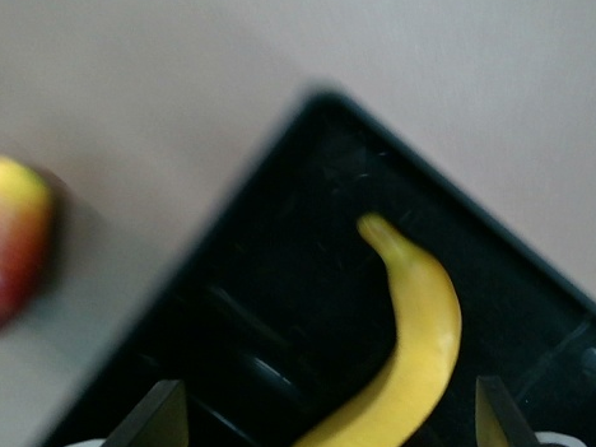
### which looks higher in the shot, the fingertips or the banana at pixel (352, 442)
The fingertips.

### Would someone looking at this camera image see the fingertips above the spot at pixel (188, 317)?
No.

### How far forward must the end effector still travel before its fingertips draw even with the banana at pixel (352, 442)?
128 millimetres.

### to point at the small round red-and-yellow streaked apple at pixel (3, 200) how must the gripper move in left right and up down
Left 199 millimetres, up 53 millimetres.

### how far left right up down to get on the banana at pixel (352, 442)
Right 2 millimetres, down 96 millimetres.

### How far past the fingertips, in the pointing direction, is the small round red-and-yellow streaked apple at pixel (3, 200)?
122 millimetres.

